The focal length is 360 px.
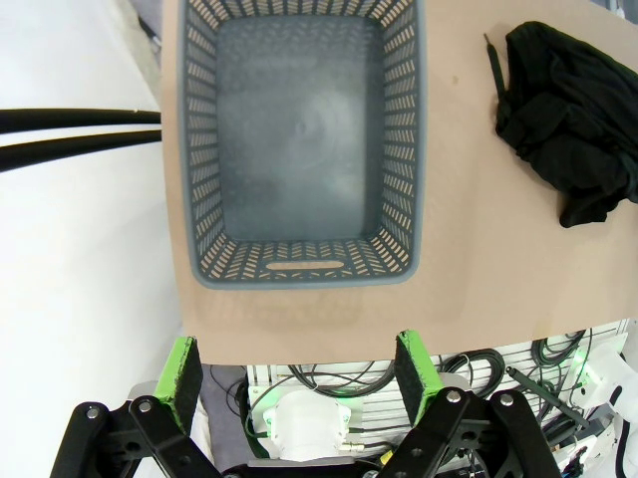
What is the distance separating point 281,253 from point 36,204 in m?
0.469

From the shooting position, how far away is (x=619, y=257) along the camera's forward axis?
515 mm

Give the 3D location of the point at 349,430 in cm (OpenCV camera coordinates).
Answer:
(6.5, 40.8, 70.7)

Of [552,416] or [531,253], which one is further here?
[552,416]

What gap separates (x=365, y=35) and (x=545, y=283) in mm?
469

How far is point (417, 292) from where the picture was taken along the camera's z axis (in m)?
0.500

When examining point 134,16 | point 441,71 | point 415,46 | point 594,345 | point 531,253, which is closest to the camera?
point 415,46

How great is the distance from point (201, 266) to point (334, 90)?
0.254 meters

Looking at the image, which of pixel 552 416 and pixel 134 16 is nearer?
pixel 552 416

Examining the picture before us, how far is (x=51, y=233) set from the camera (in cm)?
52.0

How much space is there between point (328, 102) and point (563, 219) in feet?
1.288

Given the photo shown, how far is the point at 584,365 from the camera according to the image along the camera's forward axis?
0.736 m

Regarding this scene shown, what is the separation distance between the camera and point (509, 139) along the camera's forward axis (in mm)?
422

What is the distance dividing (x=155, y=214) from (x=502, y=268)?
0.912m

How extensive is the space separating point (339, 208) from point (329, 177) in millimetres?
41

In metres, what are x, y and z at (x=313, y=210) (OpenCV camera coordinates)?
(-0.007, -0.039, 0.451)

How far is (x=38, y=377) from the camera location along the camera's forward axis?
1.382 ft

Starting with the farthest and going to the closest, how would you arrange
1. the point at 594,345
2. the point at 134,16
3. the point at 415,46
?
the point at 134,16 → the point at 594,345 → the point at 415,46

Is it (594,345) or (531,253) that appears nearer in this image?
(531,253)

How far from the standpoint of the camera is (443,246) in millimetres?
481

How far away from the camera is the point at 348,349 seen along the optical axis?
52.2cm

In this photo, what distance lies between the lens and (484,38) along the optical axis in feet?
1.295

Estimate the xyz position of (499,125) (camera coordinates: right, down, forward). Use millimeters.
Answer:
(241, -154, 423)
